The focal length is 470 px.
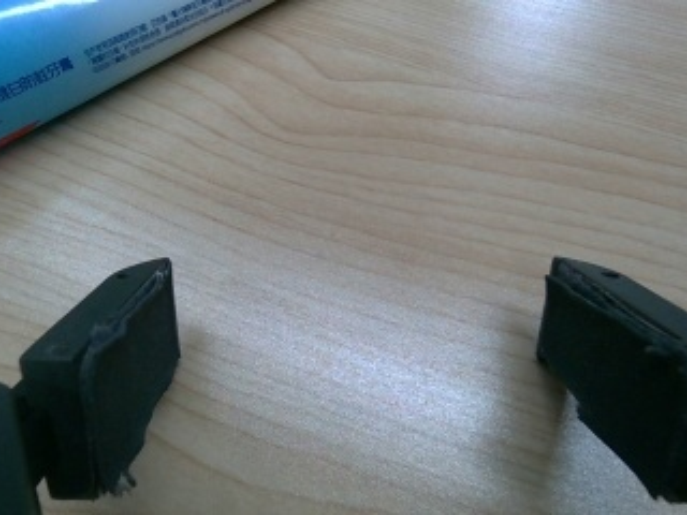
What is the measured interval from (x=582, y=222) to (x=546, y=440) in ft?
0.187

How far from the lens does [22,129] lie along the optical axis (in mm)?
120

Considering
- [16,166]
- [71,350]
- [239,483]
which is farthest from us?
[16,166]

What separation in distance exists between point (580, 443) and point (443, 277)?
0.044 m

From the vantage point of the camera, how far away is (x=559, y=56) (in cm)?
15.3

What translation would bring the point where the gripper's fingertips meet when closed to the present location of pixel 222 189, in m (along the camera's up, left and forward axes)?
(0.025, 0.035, 0.011)

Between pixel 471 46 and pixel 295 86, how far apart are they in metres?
0.060

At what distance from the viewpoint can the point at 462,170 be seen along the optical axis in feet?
0.426

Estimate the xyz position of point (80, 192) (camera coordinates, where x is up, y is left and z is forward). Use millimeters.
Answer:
(18, 71, 122)

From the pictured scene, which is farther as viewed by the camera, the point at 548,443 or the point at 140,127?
the point at 140,127

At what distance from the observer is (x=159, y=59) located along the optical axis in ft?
0.455

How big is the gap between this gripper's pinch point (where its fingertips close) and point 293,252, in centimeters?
1.7

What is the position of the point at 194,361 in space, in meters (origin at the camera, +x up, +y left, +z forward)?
(-0.023, 0.033, 0.102)

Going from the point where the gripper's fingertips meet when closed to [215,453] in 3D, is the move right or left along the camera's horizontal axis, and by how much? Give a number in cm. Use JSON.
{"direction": "left", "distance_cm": 2.8}

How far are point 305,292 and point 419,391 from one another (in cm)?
3.4

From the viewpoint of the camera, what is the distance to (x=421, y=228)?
12.1 centimetres

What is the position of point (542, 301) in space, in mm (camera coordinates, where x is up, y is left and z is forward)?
(-10, -47, 113)

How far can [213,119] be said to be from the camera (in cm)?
13.6

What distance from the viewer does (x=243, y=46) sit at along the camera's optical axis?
151 mm

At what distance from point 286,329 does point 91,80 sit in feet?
0.291

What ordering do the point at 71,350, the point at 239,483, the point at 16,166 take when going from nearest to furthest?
the point at 71,350 < the point at 239,483 < the point at 16,166

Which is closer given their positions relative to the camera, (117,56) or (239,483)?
(239,483)

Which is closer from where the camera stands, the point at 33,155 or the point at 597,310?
the point at 597,310

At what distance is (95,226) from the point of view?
4.60 inches

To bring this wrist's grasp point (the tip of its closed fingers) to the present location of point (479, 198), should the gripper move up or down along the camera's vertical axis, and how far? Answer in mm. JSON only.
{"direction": "up", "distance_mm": 22}

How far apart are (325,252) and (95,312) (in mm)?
59

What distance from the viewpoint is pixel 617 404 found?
0.070 m
